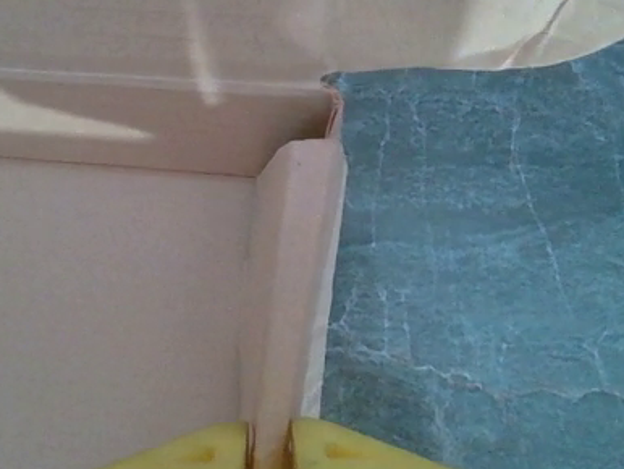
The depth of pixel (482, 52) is 13.3 cm.
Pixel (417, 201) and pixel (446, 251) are 1.2 cm apart.
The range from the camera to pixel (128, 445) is 12.5 cm.
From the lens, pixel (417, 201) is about 13.0 cm away.
